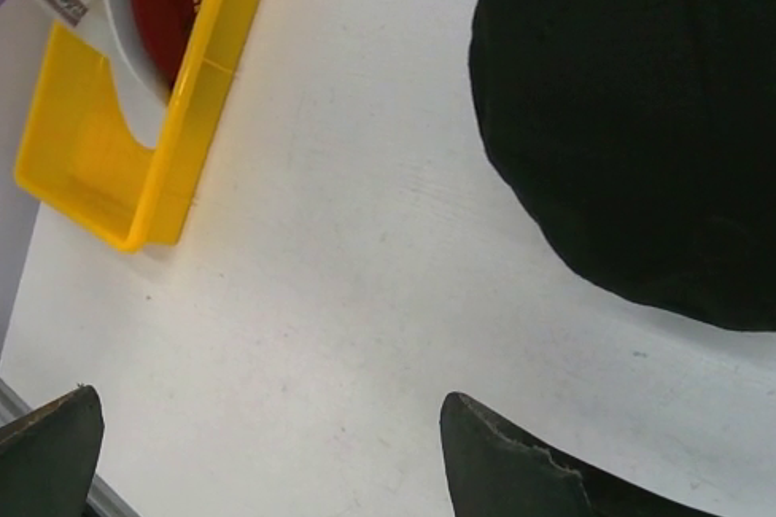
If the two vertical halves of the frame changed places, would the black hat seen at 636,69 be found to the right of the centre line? No.
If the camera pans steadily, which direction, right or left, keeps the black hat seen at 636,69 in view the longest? Right.
